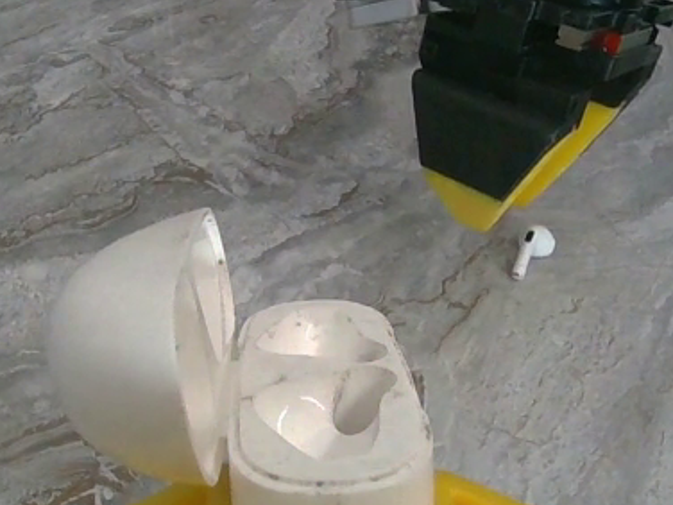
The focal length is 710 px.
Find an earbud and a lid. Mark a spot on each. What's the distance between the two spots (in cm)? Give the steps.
Earbud: pixel (536, 244), depth: about 32.9 cm
Lid: pixel (142, 325), depth: about 6.5 cm
Offset in the image plane: about 11.8 cm
Depth offset = 32.9 - 6.5 = 26.4 cm
Total distance = sqrt(offset in the image plane^2 + depth offset^2) = sqrt(11.8^2 + 26.4^2) = 28.9 cm
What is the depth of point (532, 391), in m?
0.281
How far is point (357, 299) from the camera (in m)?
0.312
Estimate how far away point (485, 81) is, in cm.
25.6
